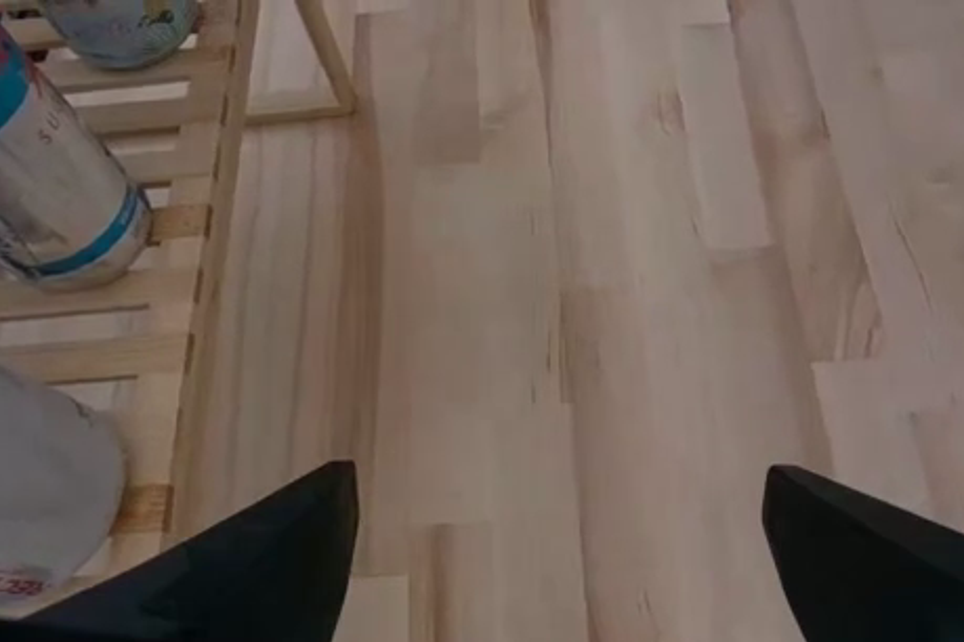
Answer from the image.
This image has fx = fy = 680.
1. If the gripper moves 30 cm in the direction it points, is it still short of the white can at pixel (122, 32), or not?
No
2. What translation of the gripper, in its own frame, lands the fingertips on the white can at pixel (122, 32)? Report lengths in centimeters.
16.0 to the left, 9.4 up, 18.8 forward
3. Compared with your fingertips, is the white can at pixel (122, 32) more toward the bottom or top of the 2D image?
Top
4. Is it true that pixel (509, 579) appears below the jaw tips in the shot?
Yes
